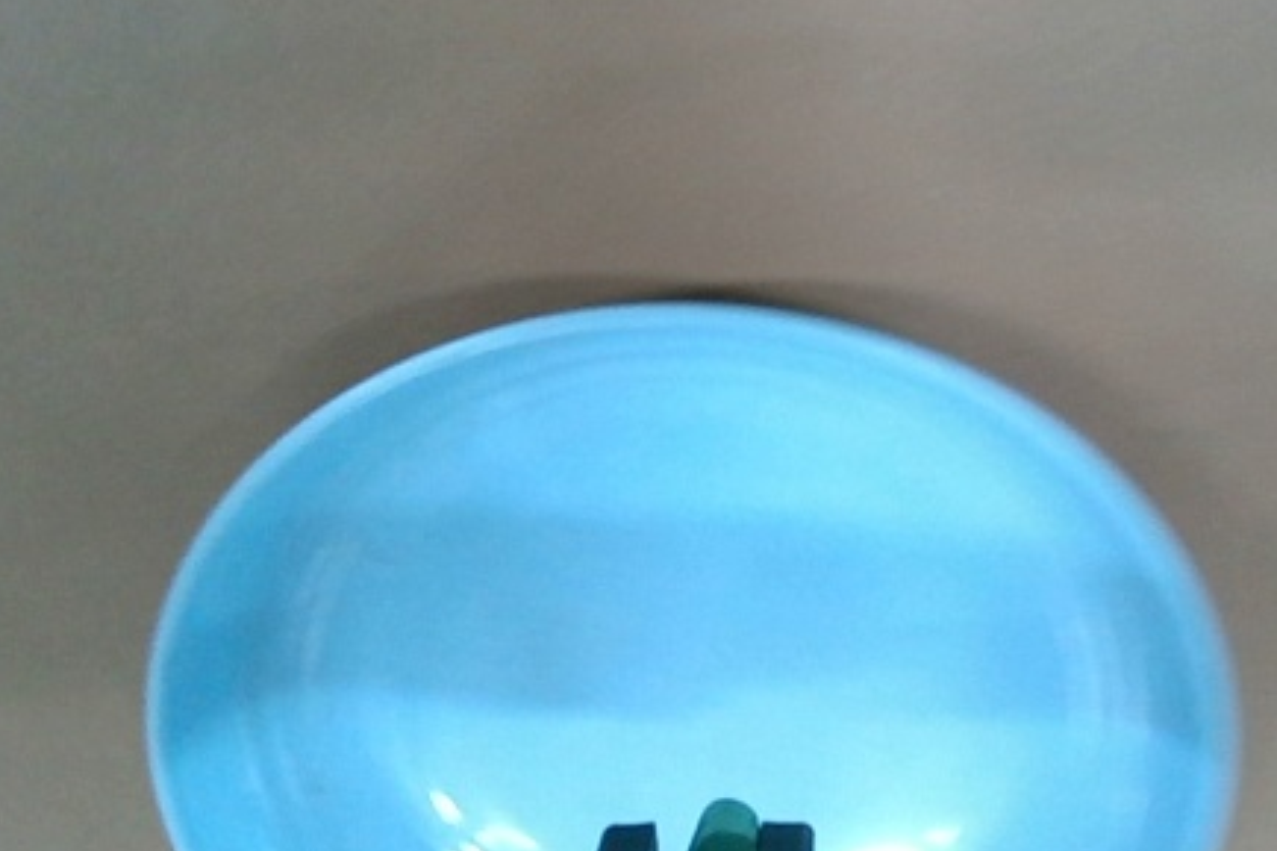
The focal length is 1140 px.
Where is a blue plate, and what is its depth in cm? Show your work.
Position in the image: (625, 563)
Endpoints: (150, 673), (1220, 642)
Size in the image = sqrt((1220 - 150)^2 + (673 - 642)^2) = 1070 px
True size ≈ 18.8 cm
Depth = focal length * true size / size in the image = 1140 * 18.8 / 1070 = 20.0 cm
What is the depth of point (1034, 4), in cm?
17.6
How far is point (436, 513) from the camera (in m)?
0.207
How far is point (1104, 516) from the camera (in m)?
0.197
